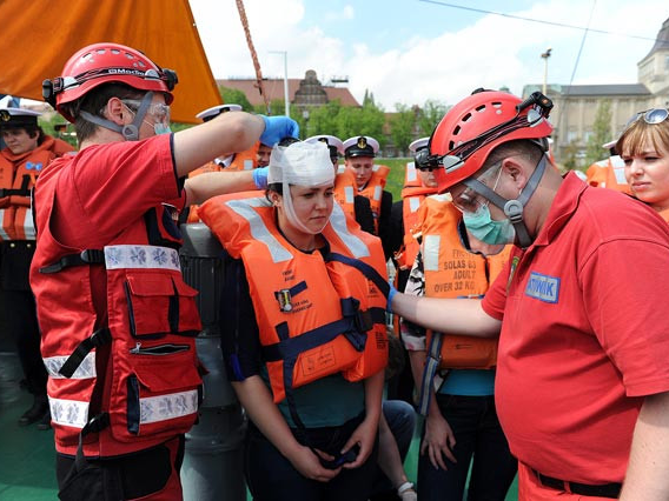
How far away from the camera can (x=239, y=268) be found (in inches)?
81.5

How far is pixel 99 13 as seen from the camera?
3.61 metres

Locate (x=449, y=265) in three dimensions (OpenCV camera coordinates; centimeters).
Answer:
(54, 7, 244)

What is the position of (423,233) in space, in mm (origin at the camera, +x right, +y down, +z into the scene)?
(445, -85, 2598)

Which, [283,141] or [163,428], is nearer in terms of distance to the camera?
[163,428]

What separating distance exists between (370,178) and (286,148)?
168 inches

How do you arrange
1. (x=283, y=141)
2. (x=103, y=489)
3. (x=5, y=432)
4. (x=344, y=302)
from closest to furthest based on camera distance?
1. (x=103, y=489)
2. (x=344, y=302)
3. (x=283, y=141)
4. (x=5, y=432)

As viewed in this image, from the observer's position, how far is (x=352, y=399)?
2224mm

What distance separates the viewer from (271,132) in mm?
2490

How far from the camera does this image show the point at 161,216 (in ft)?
6.33

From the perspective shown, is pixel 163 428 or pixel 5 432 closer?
pixel 163 428

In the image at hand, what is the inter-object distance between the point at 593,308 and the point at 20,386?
213 inches

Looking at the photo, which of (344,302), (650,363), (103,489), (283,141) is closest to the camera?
(650,363)

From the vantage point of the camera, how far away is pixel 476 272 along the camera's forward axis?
2.42 metres

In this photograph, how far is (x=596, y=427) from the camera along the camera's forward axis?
53.0 inches

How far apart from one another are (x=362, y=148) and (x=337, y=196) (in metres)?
1.37

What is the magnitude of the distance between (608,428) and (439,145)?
0.91 metres

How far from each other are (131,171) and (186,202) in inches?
31.4

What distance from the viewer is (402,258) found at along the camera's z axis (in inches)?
179

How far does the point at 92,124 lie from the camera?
1.95 meters

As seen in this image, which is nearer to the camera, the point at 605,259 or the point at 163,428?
the point at 605,259

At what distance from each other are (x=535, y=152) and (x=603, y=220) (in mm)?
343

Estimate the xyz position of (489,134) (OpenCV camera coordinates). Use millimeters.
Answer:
(446, -334, 1495)
